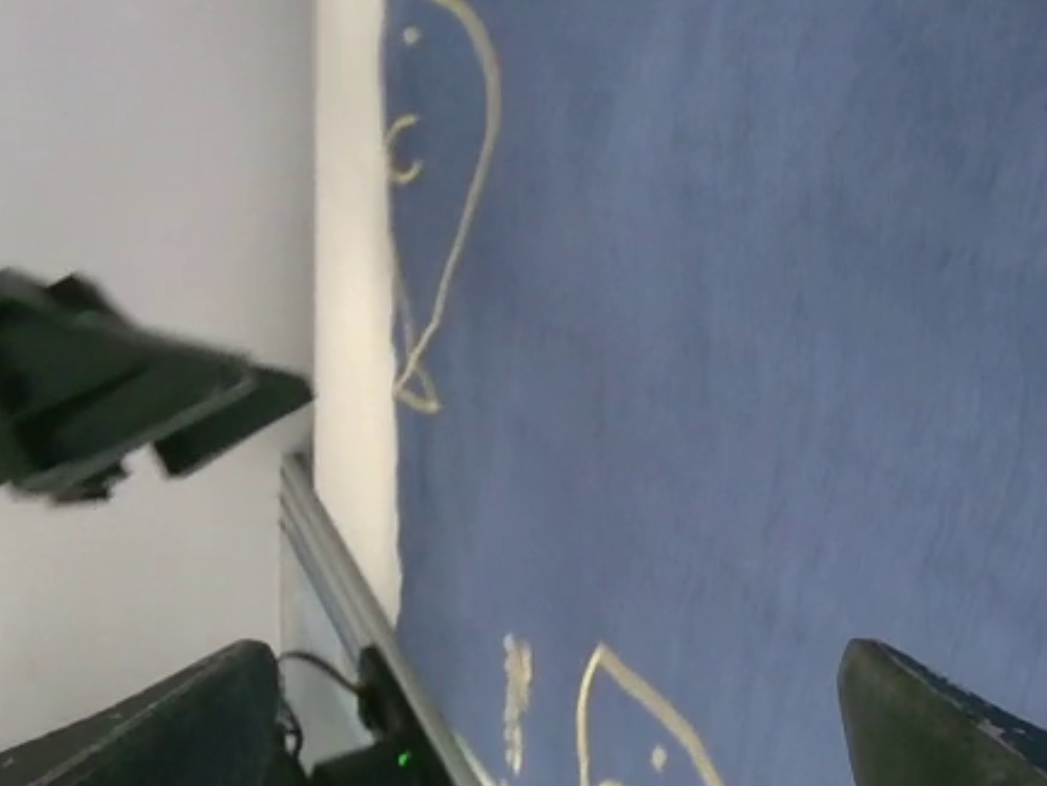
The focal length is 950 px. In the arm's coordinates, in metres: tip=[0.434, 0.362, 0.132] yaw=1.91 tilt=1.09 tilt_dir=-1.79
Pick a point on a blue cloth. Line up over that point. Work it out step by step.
Blue cloth: at (787, 390)
Spot straight below the gripper: (987, 524)
Error right in the picture ≈ -0.063 m
Error up in the picture ≈ 0.016 m
Picture right, in the arm's axes = (cos(yaw), sin(yaw)) = (cos(1.91), sin(1.91)) = (-0.333, 0.943)
Picture up, in the arm's axes = (-sin(yaw), cos(yaw)) = (-0.943, -0.333)
Move = error right × picture right + error up × picture up = -0.063 × (-0.333, 0.943) + 0.016 × (-0.943, -0.333) = (0.006, -0.065) m
Target = tip + move = (0.434, 0.362) + (0.006, -0.065) = (0.440, 0.297) m
Distance to move = √(0.006² + (-0.065)²) = 0.065 m
Lined up before moving (within 0.02 m)? 0.065 ≥ 0.02, so no
